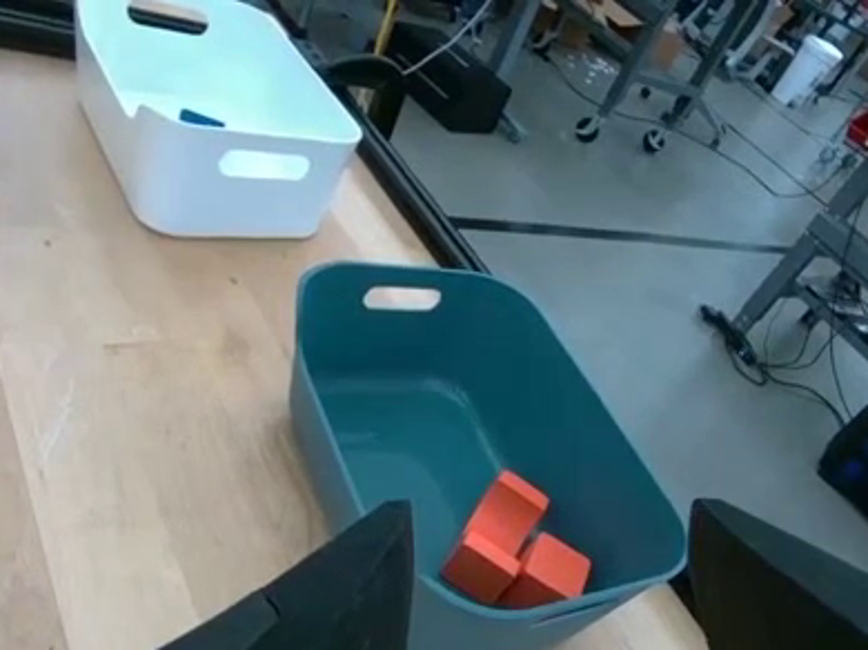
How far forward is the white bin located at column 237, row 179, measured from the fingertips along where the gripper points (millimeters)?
352 millimeters
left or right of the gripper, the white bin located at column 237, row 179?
left
